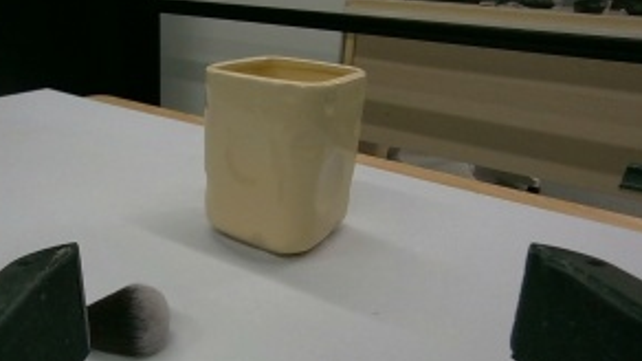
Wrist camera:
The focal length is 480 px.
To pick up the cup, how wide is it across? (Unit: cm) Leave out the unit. 9.7
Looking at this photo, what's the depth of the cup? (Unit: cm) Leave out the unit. 27.0
